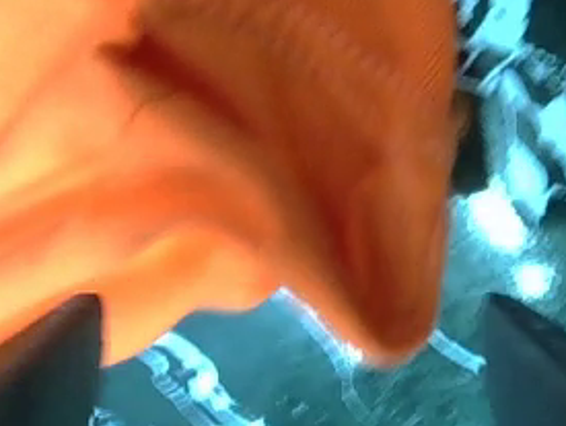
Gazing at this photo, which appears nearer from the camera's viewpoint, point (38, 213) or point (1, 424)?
point (1, 424)

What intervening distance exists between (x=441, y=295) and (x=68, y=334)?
0.085 metres

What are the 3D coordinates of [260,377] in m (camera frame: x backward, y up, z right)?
(-0.216, -0.044, -0.006)

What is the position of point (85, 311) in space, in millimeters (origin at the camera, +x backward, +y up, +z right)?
(-138, -17, -34)

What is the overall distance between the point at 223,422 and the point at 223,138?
0.103 metres

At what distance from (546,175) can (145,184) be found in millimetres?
83

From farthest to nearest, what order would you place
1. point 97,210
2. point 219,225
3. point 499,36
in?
1. point 97,210
2. point 219,225
3. point 499,36

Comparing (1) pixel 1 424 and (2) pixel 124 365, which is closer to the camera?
(1) pixel 1 424

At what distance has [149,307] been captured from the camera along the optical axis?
7.49 inches

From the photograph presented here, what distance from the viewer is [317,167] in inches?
6.30

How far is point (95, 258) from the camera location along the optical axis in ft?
0.611

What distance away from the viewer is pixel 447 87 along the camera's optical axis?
0.150 m

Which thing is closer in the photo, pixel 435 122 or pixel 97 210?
pixel 435 122

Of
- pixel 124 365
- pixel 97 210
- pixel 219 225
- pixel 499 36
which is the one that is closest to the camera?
pixel 499 36

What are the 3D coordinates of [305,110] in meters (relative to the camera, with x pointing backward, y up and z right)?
(-0.159, 0.020, 0.004)

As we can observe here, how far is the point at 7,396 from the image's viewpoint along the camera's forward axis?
0.331ft

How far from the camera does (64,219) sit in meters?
0.191

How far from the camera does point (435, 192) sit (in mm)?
155

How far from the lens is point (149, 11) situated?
6.41 inches

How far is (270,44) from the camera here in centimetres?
15.7

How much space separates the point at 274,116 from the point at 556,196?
0.188ft

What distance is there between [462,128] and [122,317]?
92 millimetres
